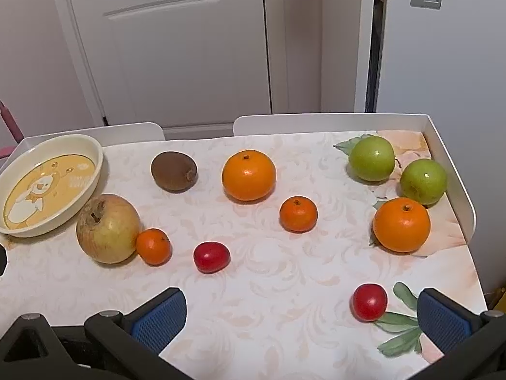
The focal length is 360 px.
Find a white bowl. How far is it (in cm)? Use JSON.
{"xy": [64, 145], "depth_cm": 47.3}
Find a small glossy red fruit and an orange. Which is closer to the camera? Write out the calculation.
Small glossy red fruit: at (367, 300), depth ≈ 29.3 cm
Orange: at (400, 224), depth ≈ 33.6 cm
Comparison: 29.3 < 33.6
Closer: small glossy red fruit
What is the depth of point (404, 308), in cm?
31.3
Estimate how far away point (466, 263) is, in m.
0.341
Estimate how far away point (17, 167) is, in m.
0.440
